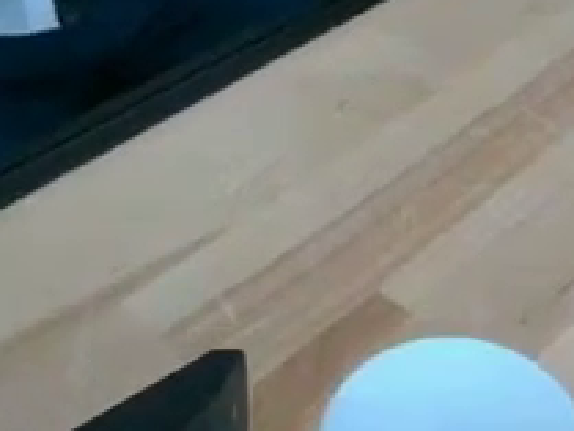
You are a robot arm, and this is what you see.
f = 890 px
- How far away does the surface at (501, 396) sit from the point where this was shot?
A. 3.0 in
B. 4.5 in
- B
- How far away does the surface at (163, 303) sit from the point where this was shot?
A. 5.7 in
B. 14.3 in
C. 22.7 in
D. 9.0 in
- D
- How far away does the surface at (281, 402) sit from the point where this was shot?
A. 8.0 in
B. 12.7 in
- A
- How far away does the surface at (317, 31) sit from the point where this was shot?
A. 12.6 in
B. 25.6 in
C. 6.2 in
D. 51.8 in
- A
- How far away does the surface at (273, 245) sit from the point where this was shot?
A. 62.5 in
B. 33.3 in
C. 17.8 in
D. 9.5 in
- D
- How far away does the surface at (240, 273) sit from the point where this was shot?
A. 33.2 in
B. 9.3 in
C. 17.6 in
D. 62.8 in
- B
